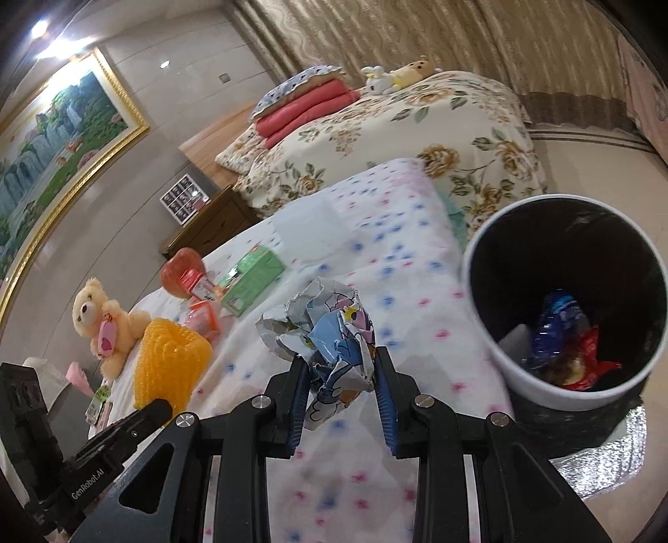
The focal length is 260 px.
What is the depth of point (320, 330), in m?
0.11
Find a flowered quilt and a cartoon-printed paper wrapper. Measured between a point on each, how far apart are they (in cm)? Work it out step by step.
Flowered quilt: at (462, 121), depth ≈ 57.9 cm
Cartoon-printed paper wrapper: at (325, 325), depth ≈ 11.2 cm
Offset across the image ≈ 62.4 cm
Depth offset = 57.9 - 11.2 = 46.7 cm
Total distance = √(offset across the image² + depth offset²) = √(62.4² + 46.7²) = 77.9 cm
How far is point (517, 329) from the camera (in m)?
0.23
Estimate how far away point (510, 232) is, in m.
0.21
